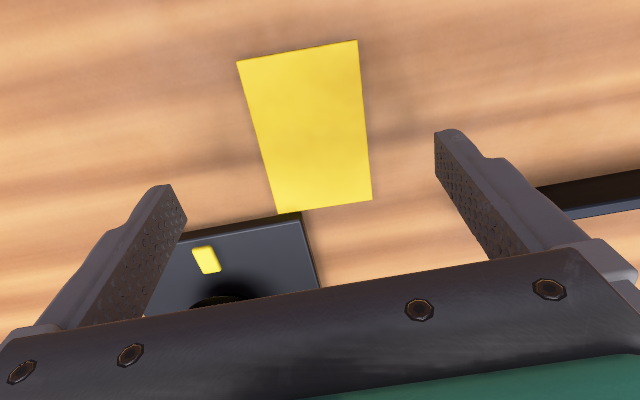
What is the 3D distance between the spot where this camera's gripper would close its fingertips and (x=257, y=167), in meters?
0.047

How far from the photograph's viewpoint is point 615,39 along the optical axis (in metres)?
0.162

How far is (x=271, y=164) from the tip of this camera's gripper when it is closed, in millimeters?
40

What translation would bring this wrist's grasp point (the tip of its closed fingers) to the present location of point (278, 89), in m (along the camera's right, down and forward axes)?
(-0.012, -0.042, 0.014)

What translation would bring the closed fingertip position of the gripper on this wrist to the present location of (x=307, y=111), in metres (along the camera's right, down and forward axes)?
(0.001, -0.034, 0.020)

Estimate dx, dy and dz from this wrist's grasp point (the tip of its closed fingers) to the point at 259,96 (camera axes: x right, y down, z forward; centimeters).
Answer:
(-2.1, -4.0, 1.5)

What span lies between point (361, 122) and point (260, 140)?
51 mm

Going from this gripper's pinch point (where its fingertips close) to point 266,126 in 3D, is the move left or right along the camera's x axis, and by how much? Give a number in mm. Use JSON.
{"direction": "left", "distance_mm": 19}

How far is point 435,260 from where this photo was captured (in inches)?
9.13

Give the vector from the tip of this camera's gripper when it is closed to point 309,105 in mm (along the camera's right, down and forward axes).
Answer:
(2, -36, 18)

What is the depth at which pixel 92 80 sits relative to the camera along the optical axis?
164 mm

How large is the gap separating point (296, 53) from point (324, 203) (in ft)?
0.266

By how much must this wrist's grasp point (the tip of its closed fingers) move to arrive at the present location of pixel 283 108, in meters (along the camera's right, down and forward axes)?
(-0.010, -0.035, 0.019)

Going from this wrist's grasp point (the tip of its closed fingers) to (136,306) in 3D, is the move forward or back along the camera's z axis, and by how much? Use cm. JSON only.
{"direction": "back", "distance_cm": 3.9}

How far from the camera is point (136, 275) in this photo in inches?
4.61

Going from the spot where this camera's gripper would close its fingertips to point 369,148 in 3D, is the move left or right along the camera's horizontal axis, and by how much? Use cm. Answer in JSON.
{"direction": "right", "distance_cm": 3.3}

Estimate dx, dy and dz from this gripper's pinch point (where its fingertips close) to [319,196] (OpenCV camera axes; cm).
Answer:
(0.7, 0.7, 4.6)

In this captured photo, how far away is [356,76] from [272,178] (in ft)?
0.223

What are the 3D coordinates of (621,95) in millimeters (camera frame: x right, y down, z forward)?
(150, -52, 176)

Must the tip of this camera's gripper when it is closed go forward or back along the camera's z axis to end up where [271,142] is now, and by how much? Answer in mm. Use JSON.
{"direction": "forward", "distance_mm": 28}
